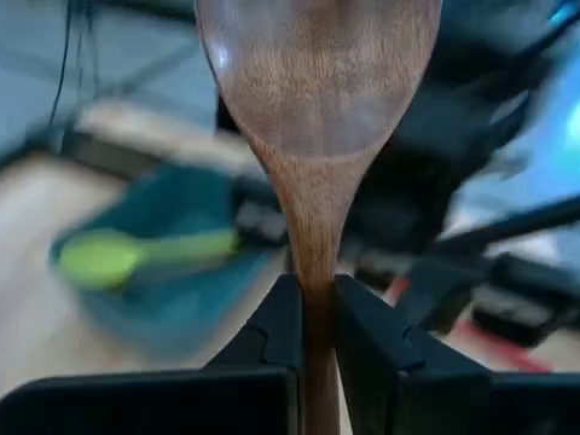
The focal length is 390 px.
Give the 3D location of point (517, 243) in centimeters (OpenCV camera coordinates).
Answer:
(31.0, 3.6, 53.8)

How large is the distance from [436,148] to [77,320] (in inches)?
13.05

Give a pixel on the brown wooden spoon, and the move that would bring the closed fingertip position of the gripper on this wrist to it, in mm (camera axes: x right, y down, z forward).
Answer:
[315,109], offset (-1, -47, -11)

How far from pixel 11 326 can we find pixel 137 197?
16.1 cm

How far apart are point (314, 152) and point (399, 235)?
0.116 metres

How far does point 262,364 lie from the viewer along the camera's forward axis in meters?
0.061

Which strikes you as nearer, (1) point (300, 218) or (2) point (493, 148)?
(1) point (300, 218)

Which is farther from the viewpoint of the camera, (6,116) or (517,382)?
(6,116)

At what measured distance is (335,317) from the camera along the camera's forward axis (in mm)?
92

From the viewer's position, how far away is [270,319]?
78 millimetres

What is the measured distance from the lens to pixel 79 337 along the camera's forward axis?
1.094 feet

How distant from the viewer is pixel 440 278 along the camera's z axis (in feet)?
0.594

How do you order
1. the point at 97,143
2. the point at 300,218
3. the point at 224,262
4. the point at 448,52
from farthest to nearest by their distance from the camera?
the point at 97,143, the point at 224,262, the point at 448,52, the point at 300,218

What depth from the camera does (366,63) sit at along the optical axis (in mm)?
100

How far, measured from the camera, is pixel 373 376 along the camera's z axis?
0.220ft

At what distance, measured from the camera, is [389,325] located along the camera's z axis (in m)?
0.075

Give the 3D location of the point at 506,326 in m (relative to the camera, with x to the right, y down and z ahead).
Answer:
(0.112, 0.056, 0.203)

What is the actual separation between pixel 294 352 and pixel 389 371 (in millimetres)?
15
